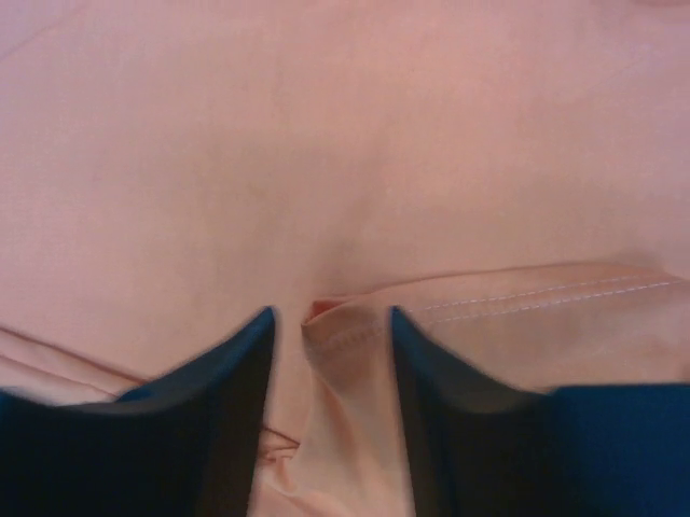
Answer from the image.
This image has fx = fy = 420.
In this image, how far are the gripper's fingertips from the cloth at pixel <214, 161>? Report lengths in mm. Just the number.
91
